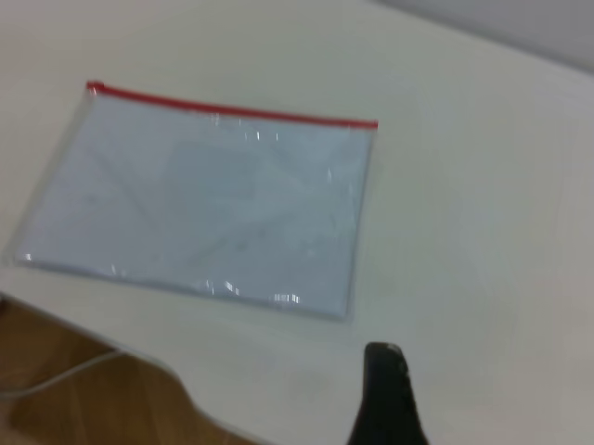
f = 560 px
Is pixel (205, 393) or is pixel (188, 154) the farther one from the camera? pixel (188, 154)
What distance separates pixel (74, 168) from the bag @ (213, 204)? 0.145 metres
Pixel (44, 385) or pixel (484, 206): which one is farther away from the camera? pixel (44, 385)
Check whether the distance from the camera to the bag @ (213, 204) is below 0.28 metres. nope
Could you tell me how far apart pixel (205, 393) and pixel (484, 206) really are? 0.335 metres
whether pixel (62, 430) is farther from the viewer than pixel (418, 170) yep
I want to know how far pixel (74, 168) is from the camera. 0.573 metres
